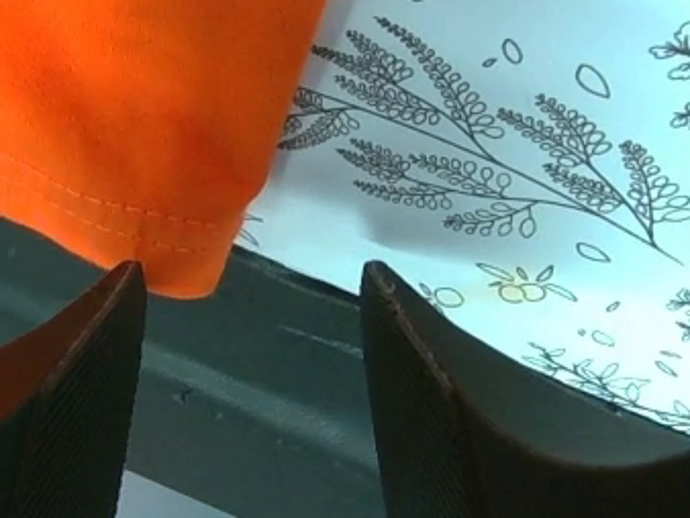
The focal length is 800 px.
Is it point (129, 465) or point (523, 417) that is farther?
point (129, 465)

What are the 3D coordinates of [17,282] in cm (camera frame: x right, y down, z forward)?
(-8.5, 0.6, 20.3)

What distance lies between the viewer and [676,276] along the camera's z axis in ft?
0.494

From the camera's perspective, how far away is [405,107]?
137 mm

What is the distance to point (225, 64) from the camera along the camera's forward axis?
130mm

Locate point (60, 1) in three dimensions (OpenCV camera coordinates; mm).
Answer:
(-48, -43, 128)

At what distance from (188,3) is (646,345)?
109 millimetres

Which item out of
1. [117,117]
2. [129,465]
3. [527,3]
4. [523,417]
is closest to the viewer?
[523,417]

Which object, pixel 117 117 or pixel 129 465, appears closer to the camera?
pixel 117 117

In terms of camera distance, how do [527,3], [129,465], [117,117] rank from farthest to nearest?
[129,465]
[117,117]
[527,3]

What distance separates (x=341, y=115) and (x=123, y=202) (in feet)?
0.145

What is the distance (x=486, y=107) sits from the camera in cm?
13.3

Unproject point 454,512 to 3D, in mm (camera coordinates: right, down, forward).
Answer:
(11, 25, 85)

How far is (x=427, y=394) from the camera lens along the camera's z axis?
0.096 metres

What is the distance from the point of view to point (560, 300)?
162 millimetres

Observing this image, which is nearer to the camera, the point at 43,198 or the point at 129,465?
the point at 43,198

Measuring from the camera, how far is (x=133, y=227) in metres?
0.151

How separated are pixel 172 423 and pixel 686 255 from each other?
0.481ft

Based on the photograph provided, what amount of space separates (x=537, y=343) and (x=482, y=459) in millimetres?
102

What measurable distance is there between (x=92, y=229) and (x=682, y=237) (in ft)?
0.351

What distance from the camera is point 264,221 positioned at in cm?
16.5

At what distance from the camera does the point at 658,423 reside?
18.1 cm

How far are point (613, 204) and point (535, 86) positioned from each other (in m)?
0.027
